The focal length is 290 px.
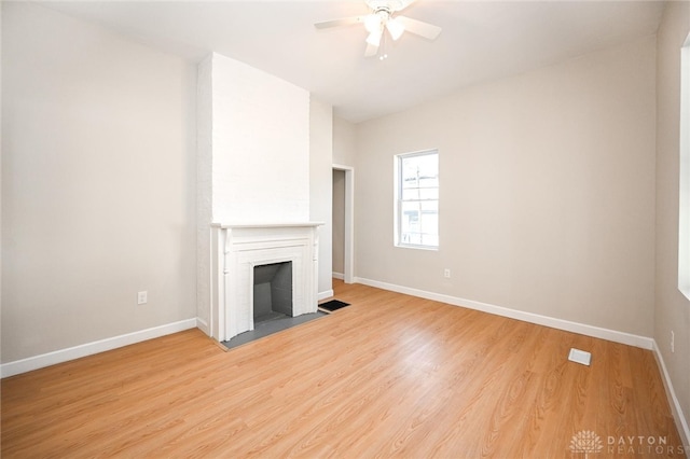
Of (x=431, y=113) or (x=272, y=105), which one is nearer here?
(x=272, y=105)

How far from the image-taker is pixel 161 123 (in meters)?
2.96

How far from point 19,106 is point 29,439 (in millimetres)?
2365

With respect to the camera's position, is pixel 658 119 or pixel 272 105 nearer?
pixel 658 119

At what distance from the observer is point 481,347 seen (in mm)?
2738

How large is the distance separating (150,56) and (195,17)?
791mm

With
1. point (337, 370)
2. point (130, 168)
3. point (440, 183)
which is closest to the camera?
point (337, 370)

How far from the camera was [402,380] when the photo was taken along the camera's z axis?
2199mm

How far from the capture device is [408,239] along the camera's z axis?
4.70 metres

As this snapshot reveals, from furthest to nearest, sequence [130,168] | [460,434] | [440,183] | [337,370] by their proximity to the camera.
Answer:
[440,183] > [130,168] > [337,370] > [460,434]

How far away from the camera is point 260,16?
2.44 m

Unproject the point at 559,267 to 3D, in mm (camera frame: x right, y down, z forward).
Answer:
(2347, 420, 3160)

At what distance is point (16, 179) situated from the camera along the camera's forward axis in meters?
2.24

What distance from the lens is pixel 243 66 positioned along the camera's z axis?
3.22m

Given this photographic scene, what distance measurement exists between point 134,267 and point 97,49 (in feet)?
6.60

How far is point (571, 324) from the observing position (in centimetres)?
307

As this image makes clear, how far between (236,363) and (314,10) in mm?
3012

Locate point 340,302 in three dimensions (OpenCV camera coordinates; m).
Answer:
(-0.07, 1.05, 4.15)

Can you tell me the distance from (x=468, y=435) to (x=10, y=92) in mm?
4013

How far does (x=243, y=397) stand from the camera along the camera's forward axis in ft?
6.58

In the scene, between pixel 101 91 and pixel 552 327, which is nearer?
pixel 101 91

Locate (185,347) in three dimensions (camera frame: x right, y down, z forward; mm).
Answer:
(-1519, 1127, 2752)

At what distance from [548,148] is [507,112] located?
66cm
